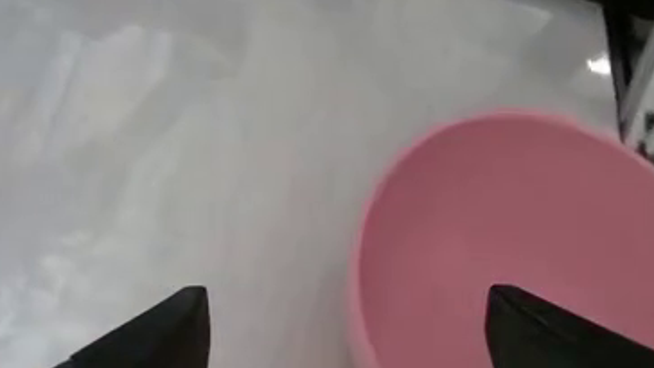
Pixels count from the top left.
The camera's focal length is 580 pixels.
Question: Point (x=496, y=61) is it farther from camera than point (x=15, y=8)? (yes/no)
Answer: yes

Question: Point (x=534, y=196) is it farther from camera than point (x=189, y=8)? (yes/no)
Answer: no

Question: Point (x=97, y=304) is it farther from camera than point (x=155, y=119)? (yes/no)
Answer: no

